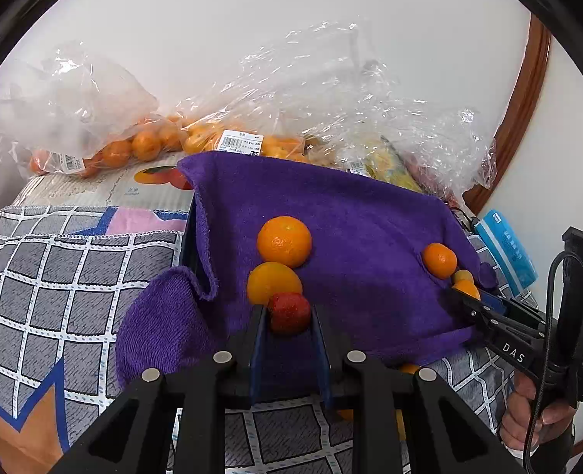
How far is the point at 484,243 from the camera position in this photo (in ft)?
1.072

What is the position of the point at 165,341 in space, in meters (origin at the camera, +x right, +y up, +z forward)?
(-0.056, -0.046, 0.088)

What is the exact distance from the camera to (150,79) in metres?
0.249

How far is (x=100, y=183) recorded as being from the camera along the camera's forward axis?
0.198m

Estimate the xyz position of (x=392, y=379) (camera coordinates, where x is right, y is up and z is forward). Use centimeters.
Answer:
(3.4, -4.6, 6.3)

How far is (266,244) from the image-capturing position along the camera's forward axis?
16.7 centimetres

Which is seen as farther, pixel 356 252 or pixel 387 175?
pixel 387 175

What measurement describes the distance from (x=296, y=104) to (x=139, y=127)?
20.7 cm

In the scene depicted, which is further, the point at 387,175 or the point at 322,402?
the point at 387,175

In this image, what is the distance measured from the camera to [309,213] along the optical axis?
0.243 m

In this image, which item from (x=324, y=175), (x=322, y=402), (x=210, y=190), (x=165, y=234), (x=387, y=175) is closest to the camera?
(x=322, y=402)

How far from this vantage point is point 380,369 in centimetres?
6.5

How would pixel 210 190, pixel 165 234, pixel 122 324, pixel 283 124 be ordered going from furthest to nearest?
pixel 283 124
pixel 210 190
pixel 165 234
pixel 122 324

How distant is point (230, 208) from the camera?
0.702 ft

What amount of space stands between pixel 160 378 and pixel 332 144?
31.6cm

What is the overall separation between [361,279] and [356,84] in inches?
11.23

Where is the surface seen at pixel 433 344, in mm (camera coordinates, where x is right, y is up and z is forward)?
(99, -72, 130)

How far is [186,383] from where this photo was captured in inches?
2.42

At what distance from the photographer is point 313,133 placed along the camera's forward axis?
31.1 centimetres

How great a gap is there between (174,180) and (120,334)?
0.619 ft

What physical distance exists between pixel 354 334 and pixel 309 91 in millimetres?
297

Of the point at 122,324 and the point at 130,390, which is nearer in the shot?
the point at 130,390

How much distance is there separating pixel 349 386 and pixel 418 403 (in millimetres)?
24
